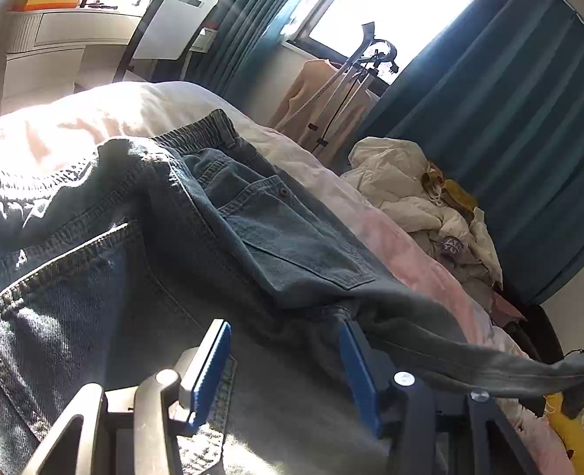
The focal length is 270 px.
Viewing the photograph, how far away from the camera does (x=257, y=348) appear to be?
192 millimetres

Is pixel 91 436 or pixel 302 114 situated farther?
pixel 302 114

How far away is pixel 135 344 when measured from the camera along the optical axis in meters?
0.141

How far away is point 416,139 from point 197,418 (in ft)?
4.695

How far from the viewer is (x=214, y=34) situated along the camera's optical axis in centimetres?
116.4

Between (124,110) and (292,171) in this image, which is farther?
(292,171)

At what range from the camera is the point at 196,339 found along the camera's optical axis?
0.168 metres

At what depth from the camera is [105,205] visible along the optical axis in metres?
0.165

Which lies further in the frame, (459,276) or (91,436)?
(459,276)

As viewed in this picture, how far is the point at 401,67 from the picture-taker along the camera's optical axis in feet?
3.813

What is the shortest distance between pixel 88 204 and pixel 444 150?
1.457m

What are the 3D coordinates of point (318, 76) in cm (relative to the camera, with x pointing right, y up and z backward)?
(13.5, 79.9, -115.7)

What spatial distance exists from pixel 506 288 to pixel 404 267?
1473mm

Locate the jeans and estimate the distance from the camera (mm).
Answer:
(118, 273), 141 mm

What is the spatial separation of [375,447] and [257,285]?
171 millimetres

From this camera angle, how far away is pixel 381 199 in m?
0.922

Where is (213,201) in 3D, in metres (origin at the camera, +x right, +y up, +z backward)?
(-0.076, 0.036, -0.253)

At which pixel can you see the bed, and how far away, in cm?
[407, 238], 47.2 cm

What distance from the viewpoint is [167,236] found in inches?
7.22
